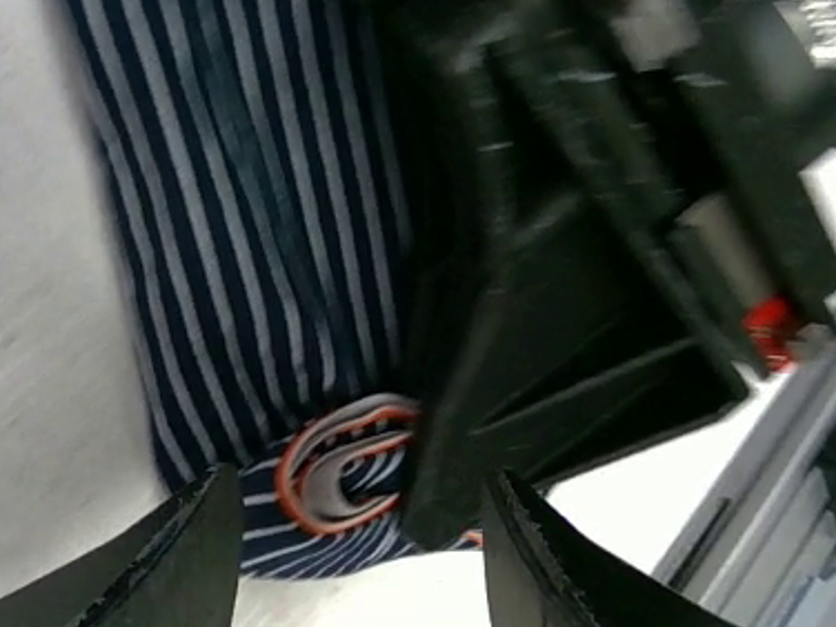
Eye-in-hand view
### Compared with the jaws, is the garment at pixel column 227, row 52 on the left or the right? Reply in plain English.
Confirmed: left.

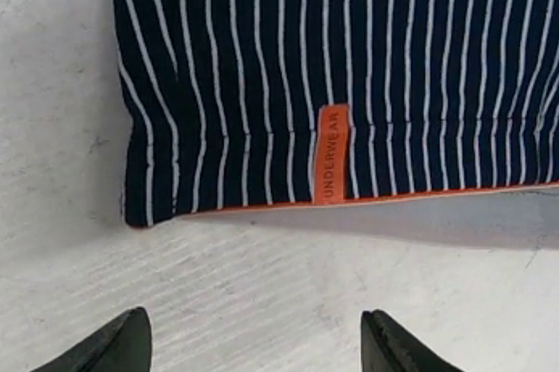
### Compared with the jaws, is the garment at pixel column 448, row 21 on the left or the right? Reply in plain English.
Confirmed: right.

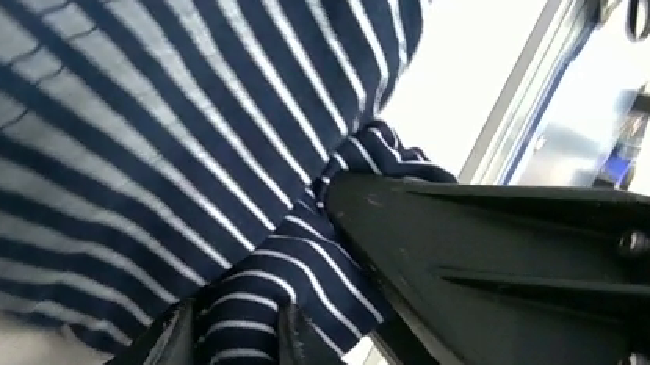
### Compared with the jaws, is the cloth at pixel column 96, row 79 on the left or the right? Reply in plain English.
Confirmed: left.

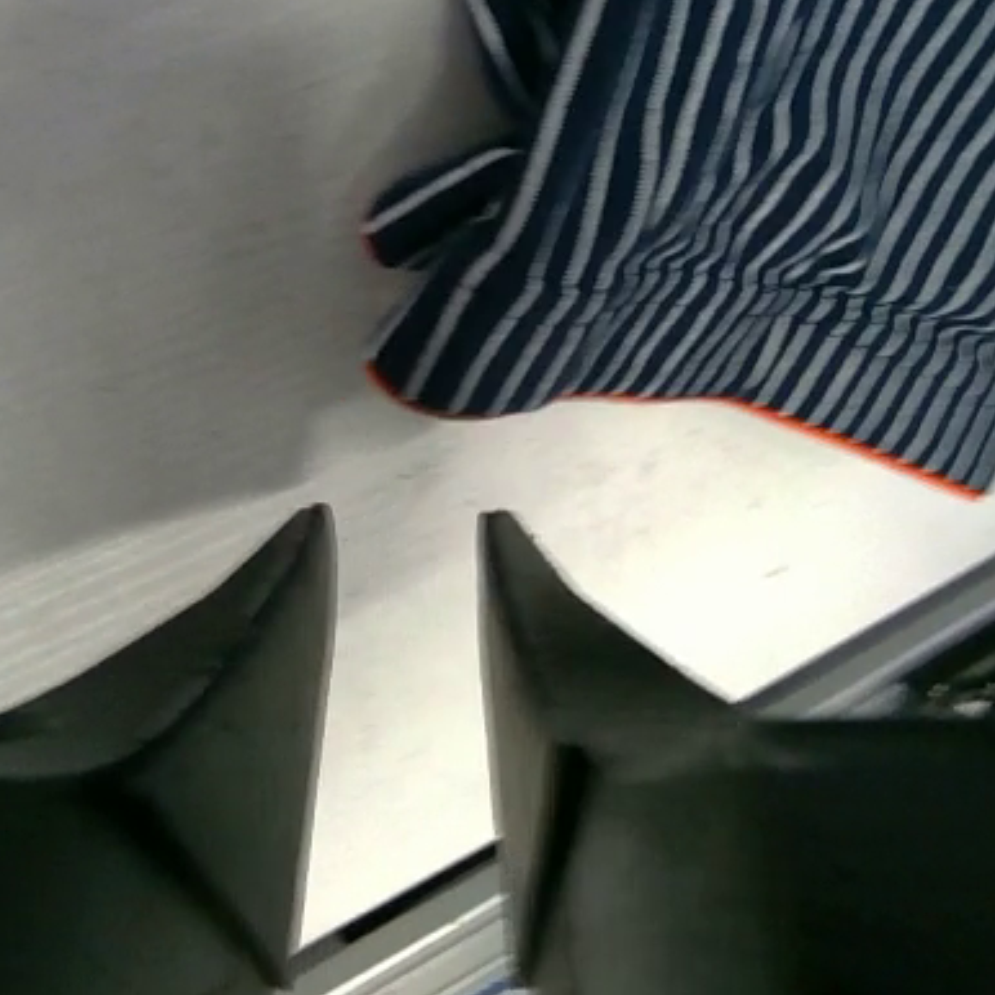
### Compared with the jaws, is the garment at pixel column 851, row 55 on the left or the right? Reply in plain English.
Confirmed: right.

